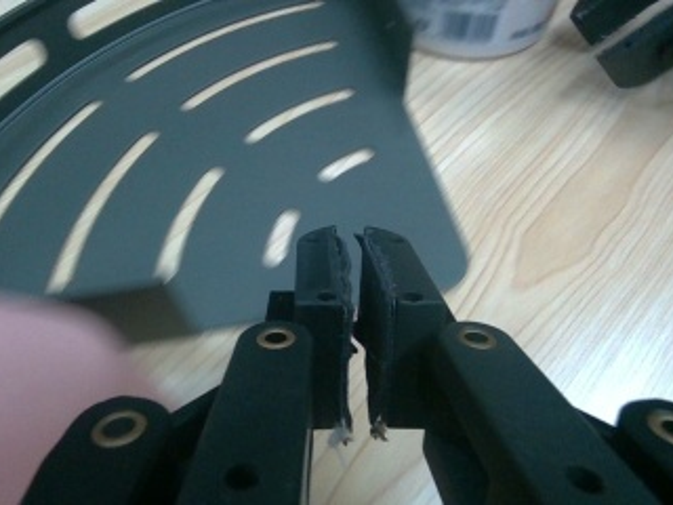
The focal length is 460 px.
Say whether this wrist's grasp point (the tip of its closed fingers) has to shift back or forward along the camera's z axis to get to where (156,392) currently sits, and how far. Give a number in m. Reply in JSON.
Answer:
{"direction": "forward", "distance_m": 0.026}

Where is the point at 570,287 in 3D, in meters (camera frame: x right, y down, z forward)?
(0.083, 0.012, 0.168)

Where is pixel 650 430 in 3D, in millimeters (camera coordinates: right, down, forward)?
(39, 22, 59)

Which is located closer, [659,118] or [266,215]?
[266,215]

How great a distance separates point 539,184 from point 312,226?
96 millimetres

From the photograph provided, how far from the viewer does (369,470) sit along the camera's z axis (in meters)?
0.134

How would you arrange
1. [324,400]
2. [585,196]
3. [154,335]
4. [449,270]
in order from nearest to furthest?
[324,400], [154,335], [449,270], [585,196]

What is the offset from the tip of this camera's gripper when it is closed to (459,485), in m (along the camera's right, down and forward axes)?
(0.016, 0.026, -0.047)

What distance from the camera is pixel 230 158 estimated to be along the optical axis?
0.199m

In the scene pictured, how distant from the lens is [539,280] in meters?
0.169

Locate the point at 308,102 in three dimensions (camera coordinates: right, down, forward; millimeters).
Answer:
(-14, -72, 219)

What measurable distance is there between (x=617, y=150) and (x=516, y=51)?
73 millimetres

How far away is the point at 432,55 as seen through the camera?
9.38 inches

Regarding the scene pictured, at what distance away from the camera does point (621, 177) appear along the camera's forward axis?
0.195 meters

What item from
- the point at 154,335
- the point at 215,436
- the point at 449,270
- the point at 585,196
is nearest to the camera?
the point at 215,436

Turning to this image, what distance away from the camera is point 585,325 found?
160 millimetres

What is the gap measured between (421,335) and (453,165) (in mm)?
133

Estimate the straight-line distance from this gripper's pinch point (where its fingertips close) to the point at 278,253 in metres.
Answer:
0.064

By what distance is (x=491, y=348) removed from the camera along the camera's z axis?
0.073m

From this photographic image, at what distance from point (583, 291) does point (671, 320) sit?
2.9 centimetres

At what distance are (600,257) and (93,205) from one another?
0.201 metres

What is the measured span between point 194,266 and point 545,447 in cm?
14.1

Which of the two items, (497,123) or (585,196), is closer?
(585,196)

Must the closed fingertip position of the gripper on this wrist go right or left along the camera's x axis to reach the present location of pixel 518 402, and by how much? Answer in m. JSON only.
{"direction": "right", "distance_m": 0.021}

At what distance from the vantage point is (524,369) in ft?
0.221

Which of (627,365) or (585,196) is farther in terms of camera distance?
(585,196)

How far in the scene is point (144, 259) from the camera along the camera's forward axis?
0.171 meters
